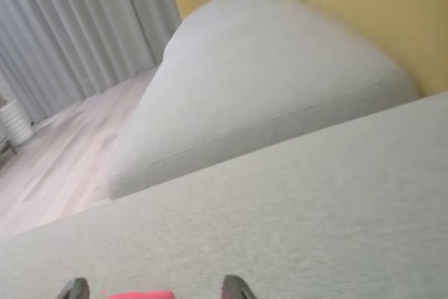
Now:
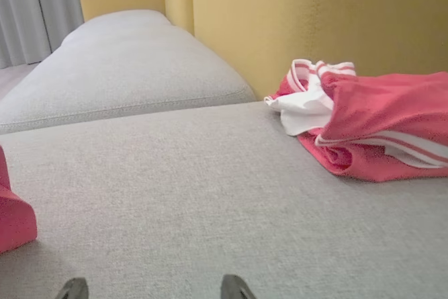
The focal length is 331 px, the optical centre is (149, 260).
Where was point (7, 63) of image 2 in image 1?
[114, 79]
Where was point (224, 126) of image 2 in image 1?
[394, 169]
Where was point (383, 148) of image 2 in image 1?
out of view
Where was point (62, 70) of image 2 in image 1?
[172, 96]
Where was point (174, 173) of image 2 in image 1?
[341, 267]
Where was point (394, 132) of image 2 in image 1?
out of view
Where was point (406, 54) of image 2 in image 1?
out of view
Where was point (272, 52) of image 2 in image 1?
[431, 18]
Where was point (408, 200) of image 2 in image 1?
out of view
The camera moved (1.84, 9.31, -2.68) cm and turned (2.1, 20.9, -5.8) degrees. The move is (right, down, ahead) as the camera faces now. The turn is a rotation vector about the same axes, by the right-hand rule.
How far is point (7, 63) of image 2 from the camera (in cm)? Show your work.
Match in image 1: (114, 79)
Lens distortion: small
Without the rotation = (114, 79) rotated by (-2.1, -20.9, 5.8) degrees = (4, 68)
Shift in y = 68 - 63 = 5 px, too small to triangulate
Estimated depth: about 337.3 cm
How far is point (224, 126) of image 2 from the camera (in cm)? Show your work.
Match in image 1: (394, 169)
Lens distortion: too large to triangulate
Estimated depth: about 34.7 cm
